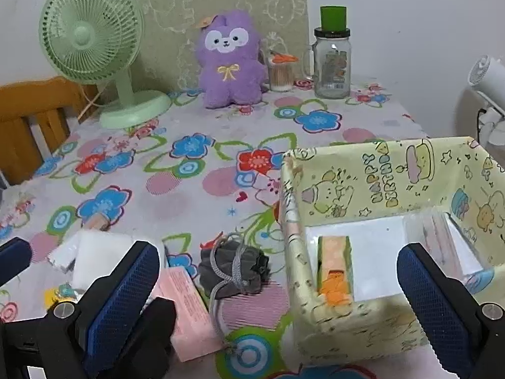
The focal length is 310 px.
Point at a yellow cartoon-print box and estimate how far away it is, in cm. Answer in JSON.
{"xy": [411, 178], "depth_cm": 27.8}
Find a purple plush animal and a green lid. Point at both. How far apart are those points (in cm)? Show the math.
Purple plush animal: pixel (230, 63), depth ≈ 58.6 cm
Green lid: pixel (333, 18), depth ≈ 53.7 cm
Gap in the image plane ≈ 21.4 cm
Depth gap = 58.6 - 53.7 = 4.9 cm
Straight-line distance = √(gap in the image plane² + depth gap²) = √(21.4² + 4.9²) = 22.0 cm
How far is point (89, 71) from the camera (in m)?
0.479
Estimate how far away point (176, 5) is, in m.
0.626
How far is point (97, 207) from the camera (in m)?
0.367
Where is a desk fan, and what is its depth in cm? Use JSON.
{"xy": [92, 38], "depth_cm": 43.6}
